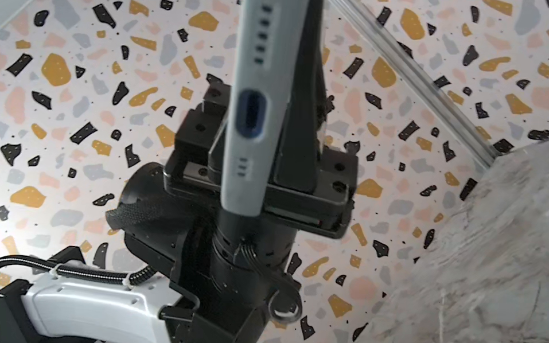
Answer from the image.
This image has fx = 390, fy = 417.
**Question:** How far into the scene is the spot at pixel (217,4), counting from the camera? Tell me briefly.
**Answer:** Approximately 89.7 cm.

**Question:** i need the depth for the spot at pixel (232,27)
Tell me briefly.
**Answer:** Somewhere near 89.3 cm.

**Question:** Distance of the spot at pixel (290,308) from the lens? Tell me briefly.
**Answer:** The spot at pixel (290,308) sits about 29.1 cm away.

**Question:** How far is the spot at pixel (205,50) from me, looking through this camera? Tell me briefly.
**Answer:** About 88.0 cm from the camera.

